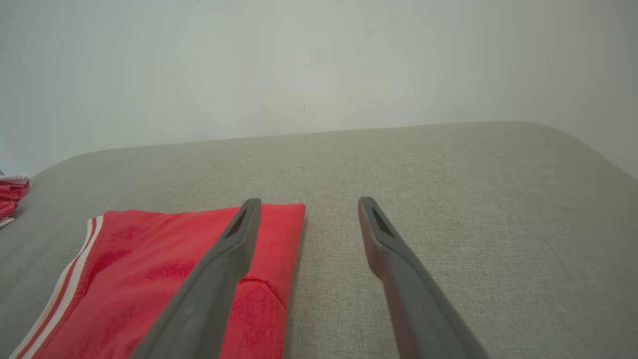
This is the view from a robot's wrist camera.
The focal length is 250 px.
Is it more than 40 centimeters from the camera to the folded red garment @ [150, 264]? No.
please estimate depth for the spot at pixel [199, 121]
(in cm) 61.7 centimeters.
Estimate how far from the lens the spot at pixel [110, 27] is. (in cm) 51.9 centimeters.
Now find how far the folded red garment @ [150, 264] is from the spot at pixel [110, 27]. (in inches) 24.5 inches.
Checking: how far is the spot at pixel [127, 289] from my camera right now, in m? 0.163 meters.
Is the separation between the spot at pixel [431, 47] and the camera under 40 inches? Yes.
